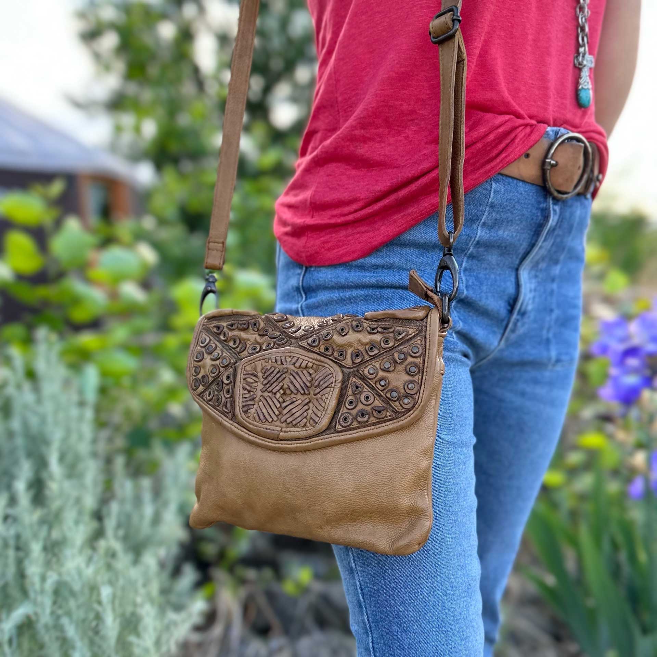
Input: Quick one: depth of the round metal belt buckle at (555, 163)?
Output: 32.6 inches
Input: Depth estimate for the tooled leather flap at (313, 373), please.
Output: 30.8 inches
Input: Taking the metal swivel clasp at (454, 272) as the closer one, how much farther is the turquoise pendant at (584, 79)?
Output: 5.0 inches
Input: Work out how far the bag leather body at (319, 424) is from the camera's viewpoint.
Output: 29.9 inches
Input: What is the Euclidean distance between the turquoise pendant at (584, 79) and the metal swivel clasp at (454, 272)?
Output: 10.8 inches
Input: Where along the depth axis is the spot at pixel (493, 232), counting from the camera?
Output: 32.5 inches
